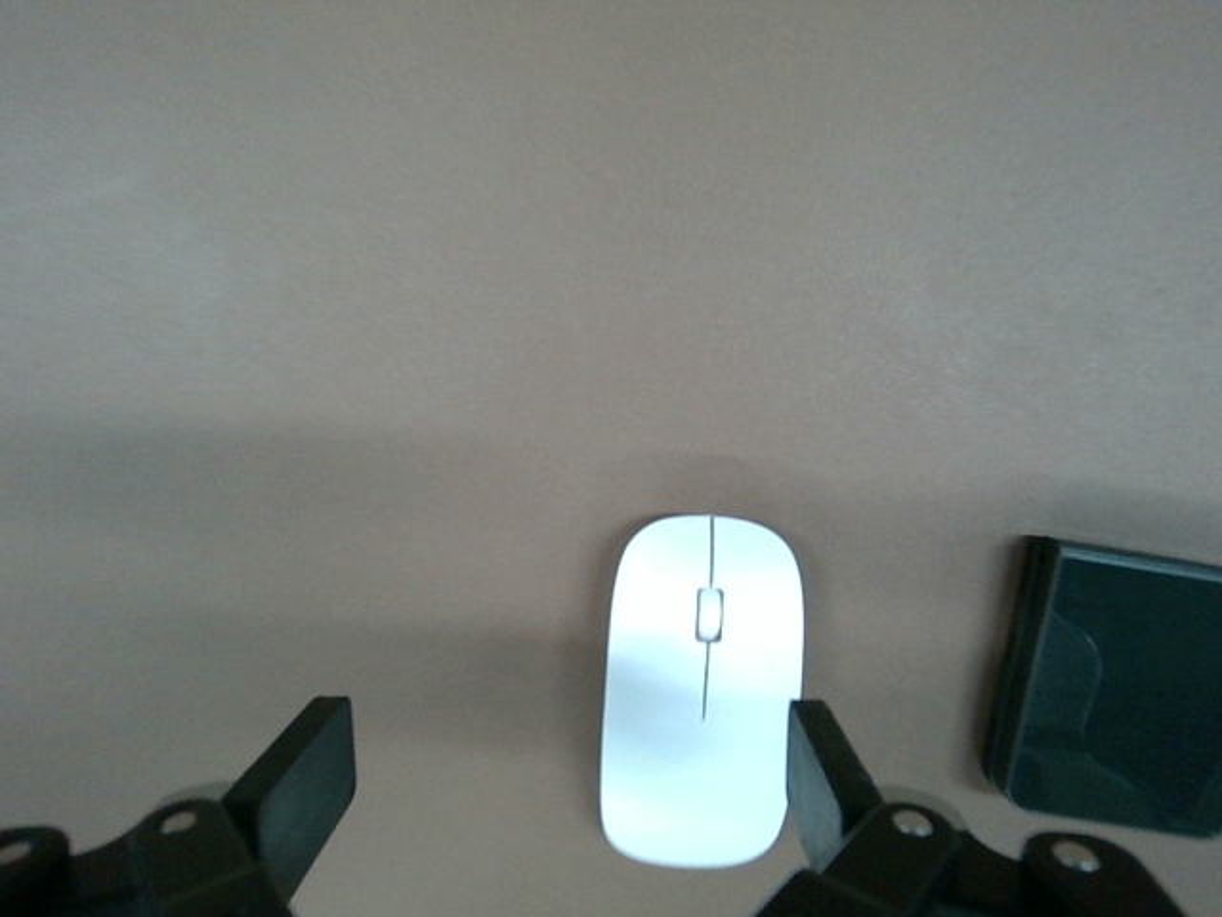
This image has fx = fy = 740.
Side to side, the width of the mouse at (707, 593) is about 5.5 cm.
